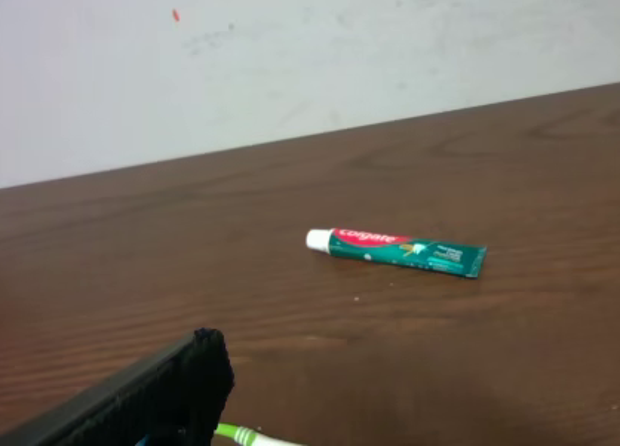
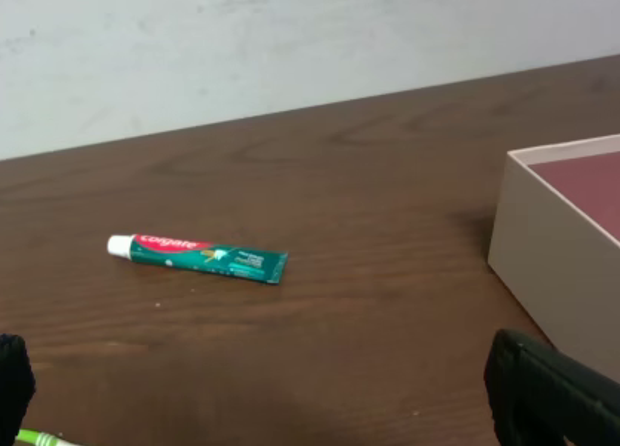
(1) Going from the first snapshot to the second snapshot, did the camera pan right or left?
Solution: right
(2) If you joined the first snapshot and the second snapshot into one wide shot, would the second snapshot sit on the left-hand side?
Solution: no
